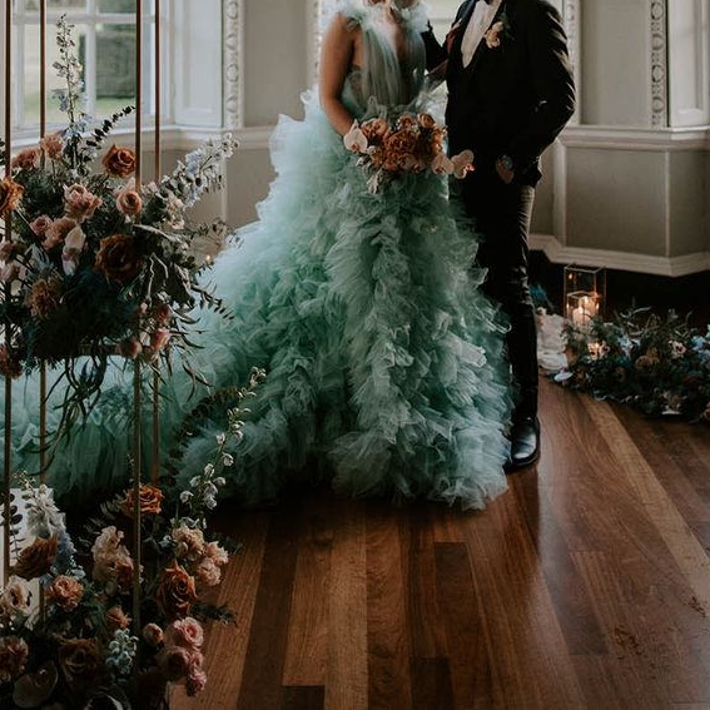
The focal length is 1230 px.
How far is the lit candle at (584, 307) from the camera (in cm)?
493.0
